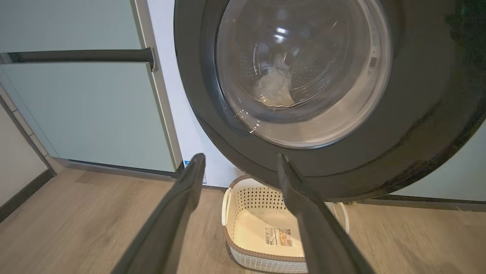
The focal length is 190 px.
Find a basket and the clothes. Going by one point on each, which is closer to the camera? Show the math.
Basket: at (257, 190), depth ≈ 60.7 cm
Clothes: at (275, 87), depth ≈ 47.1 cm
Comparison: 47.1 < 60.7
Answer: clothes
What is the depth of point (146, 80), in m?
0.481
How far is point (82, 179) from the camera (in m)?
0.827
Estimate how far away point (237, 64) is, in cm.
44.6
